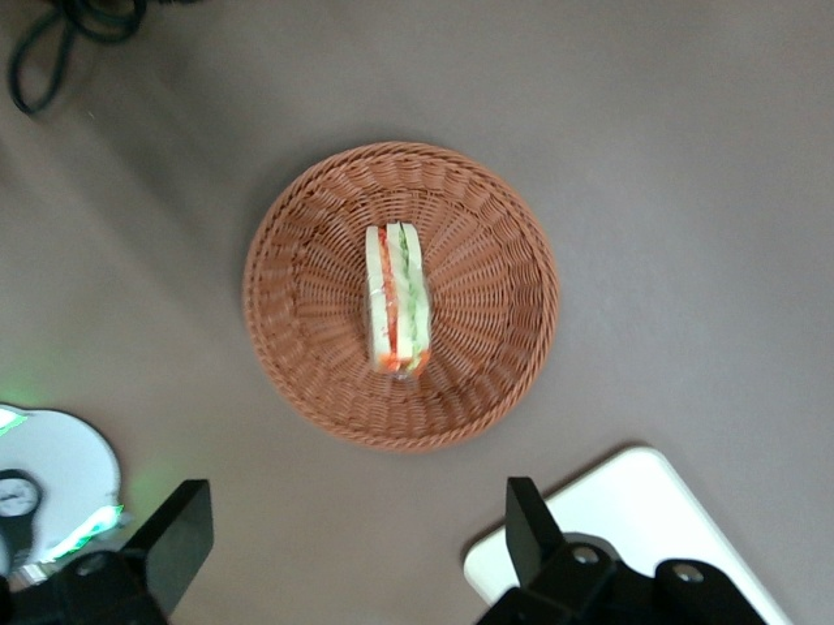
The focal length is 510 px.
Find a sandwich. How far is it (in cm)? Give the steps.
Position in the image: (396, 300)
Opposite edges: (368, 301), (428, 298)
Size in pixels = sqrt((428 - 368)^2 + (301 - 298)^2) = 60 px
Actual size ≈ 5.1 cm
Depth = focal length * actual size / size in pixels = 510 * 5.1 / 60 = 43.4 cm
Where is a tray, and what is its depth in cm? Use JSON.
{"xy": [639, 508], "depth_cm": 57.2}
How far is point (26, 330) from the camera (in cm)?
54.9
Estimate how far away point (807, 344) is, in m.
0.52
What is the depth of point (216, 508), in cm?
59.8
